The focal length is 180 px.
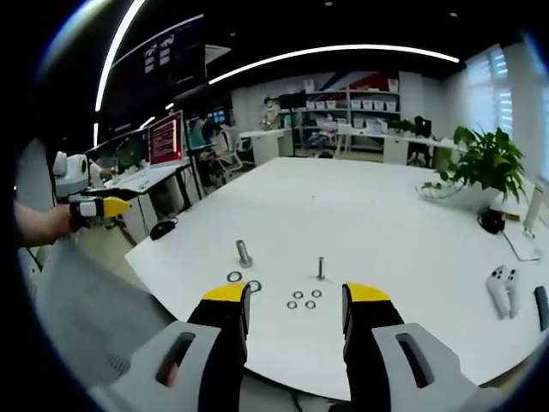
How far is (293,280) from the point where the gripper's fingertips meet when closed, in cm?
23.8

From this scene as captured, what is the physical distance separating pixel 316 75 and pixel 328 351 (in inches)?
257.08

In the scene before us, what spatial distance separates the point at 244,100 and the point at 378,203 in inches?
273.70

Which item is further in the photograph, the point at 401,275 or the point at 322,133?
the point at 322,133

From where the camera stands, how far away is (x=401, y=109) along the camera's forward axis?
407.6 centimetres

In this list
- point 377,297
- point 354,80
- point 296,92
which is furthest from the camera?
point 296,92

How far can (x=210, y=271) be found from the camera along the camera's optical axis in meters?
0.378

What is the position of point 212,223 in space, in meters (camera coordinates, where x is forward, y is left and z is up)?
(0.574, 0.258, -0.060)

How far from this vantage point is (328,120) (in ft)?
16.486

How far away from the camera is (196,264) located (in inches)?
15.69

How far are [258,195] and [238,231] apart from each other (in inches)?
9.90

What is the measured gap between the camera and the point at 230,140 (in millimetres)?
2532

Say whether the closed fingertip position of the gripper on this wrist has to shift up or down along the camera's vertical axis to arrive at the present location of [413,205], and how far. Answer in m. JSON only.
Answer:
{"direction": "up", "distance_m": 0.057}

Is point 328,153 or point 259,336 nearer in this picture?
point 259,336

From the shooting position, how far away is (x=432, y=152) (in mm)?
2917

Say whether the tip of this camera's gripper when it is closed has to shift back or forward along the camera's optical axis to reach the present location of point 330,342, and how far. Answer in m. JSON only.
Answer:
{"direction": "forward", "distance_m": 0.090}

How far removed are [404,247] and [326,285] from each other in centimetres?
22.8

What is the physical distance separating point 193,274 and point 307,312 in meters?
0.278

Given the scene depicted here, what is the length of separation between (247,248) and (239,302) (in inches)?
14.90

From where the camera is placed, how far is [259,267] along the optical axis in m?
0.385

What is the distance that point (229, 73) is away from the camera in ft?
13.861

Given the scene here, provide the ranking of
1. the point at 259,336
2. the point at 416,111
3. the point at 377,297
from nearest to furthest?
the point at 377,297 → the point at 259,336 → the point at 416,111

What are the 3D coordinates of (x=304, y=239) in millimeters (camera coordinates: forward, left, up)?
(462, -42, -85)

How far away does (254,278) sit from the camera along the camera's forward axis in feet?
1.170

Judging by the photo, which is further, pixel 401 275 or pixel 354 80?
pixel 354 80

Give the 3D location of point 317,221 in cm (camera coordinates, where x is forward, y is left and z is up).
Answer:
(53.0, -8.5, -4.7)

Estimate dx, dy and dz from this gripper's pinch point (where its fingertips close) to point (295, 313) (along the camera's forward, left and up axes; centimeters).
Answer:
(14.7, 0.0, -13.1)
